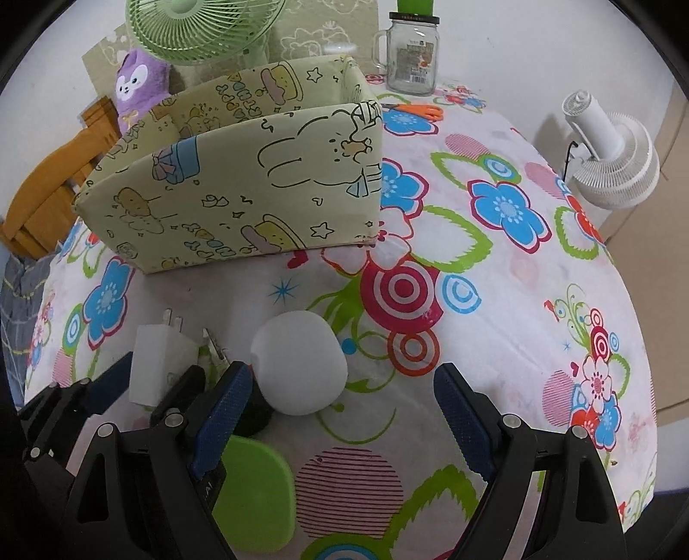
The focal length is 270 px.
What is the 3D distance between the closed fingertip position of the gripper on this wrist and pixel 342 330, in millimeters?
26

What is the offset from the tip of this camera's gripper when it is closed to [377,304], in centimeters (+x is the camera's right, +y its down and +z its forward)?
(2.0, -3.1, 2.6)

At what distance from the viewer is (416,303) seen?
6.02 inches

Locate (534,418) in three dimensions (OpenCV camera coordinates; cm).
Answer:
(11.3, 7.2, 11.3)

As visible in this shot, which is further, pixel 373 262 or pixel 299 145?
pixel 373 262

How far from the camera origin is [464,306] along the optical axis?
0.150m

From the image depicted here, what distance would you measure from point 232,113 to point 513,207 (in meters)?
0.271

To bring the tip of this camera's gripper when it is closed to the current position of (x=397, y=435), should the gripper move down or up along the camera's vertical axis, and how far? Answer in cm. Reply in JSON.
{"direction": "down", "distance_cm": 3.5}

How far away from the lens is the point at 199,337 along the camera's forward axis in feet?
0.501

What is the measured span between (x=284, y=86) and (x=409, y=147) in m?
0.135

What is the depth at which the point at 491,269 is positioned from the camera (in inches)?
6.29

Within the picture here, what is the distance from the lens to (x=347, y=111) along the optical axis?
90mm

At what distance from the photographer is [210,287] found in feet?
0.555

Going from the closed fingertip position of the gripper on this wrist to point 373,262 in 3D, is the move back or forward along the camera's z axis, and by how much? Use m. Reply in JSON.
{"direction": "forward", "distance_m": 0.040}

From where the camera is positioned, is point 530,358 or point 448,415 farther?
point 530,358

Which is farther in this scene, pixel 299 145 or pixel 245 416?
pixel 245 416

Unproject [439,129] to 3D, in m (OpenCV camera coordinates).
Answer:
(0.112, -0.193, 0.250)

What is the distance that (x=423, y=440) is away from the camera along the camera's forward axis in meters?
0.117

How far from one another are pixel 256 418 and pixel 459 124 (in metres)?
0.364

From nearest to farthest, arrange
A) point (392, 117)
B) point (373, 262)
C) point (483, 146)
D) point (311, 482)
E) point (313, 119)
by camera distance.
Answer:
point (313, 119)
point (311, 482)
point (373, 262)
point (483, 146)
point (392, 117)

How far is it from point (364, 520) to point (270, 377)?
91 millimetres

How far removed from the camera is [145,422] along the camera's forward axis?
0.414ft

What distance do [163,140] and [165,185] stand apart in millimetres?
147

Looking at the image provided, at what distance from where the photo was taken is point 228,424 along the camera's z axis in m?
0.084

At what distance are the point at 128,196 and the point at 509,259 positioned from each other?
245 millimetres

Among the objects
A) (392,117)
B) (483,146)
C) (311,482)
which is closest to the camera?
(311,482)

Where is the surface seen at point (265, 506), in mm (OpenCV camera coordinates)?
(-39, 108, 100)
